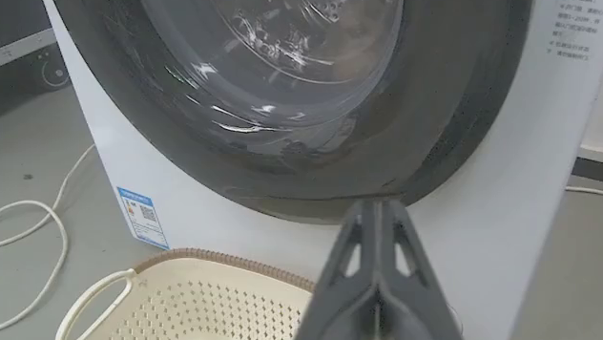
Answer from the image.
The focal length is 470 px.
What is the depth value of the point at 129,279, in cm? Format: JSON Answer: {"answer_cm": 58.6}
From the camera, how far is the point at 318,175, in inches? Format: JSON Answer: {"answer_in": 17.9}
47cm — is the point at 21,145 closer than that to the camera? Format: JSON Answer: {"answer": false}
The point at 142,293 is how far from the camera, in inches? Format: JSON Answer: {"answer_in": 23.7}
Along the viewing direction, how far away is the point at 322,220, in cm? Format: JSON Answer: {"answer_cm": 48.4}
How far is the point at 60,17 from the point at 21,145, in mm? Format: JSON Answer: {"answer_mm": 699}
